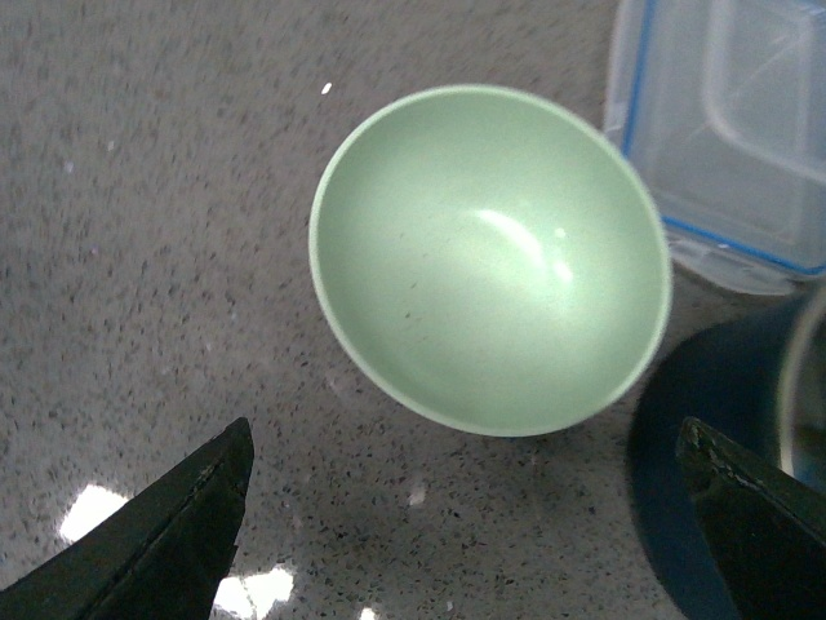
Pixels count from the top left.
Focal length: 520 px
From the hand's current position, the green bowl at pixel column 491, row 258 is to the right.
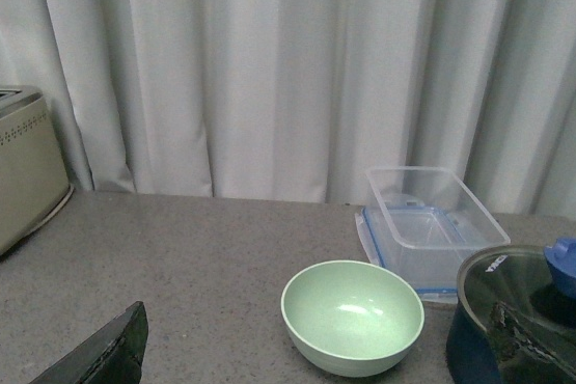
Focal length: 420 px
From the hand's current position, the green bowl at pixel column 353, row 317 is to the right.
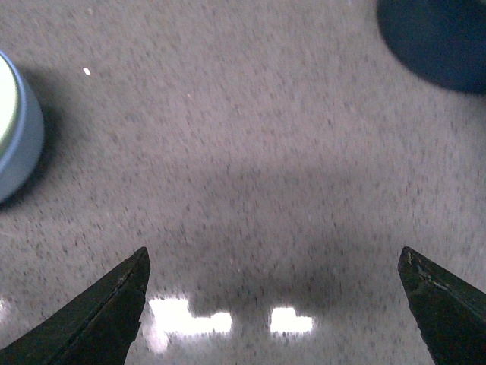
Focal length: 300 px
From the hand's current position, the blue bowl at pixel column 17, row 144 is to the left.
